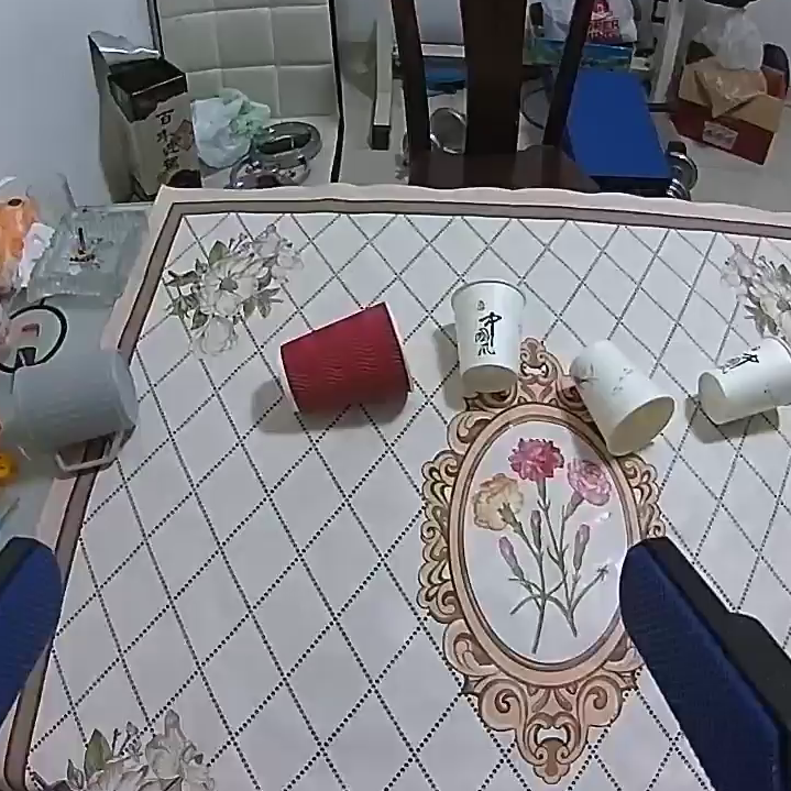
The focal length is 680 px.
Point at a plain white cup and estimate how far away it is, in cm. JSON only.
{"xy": [623, 396], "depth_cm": 54.1}
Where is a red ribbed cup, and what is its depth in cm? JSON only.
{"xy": [345, 358], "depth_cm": 58.0}
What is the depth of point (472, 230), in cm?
77.1
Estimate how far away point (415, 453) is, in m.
0.594
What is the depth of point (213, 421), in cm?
63.0
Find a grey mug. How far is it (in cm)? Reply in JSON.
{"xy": [70, 402], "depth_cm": 56.8}
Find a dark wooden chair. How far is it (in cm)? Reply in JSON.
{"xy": [494, 39], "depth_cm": 122.5}
